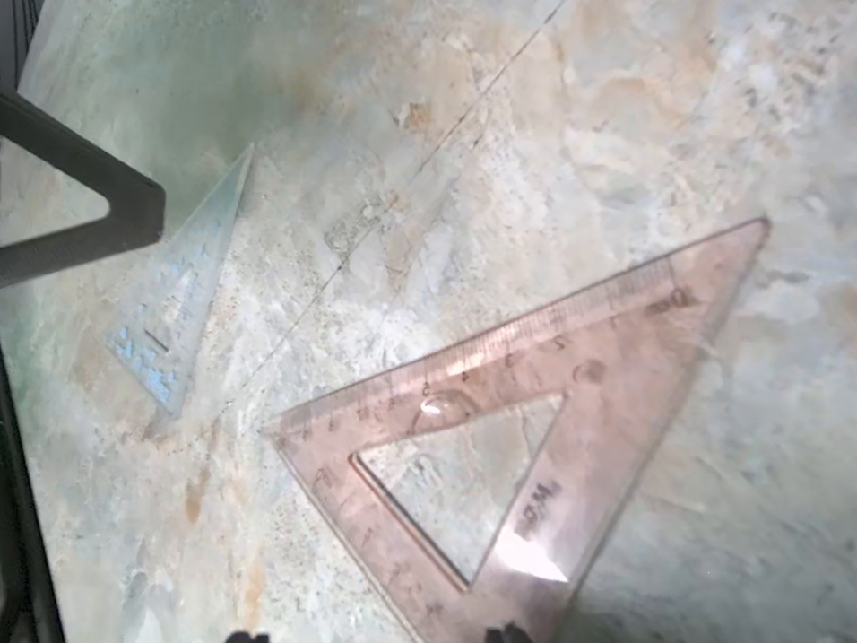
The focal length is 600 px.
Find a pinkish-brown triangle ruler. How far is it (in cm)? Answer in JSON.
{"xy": [605, 439], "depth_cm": 9.1}
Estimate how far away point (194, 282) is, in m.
0.202
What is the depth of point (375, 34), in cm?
15.1
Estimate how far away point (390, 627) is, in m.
0.114
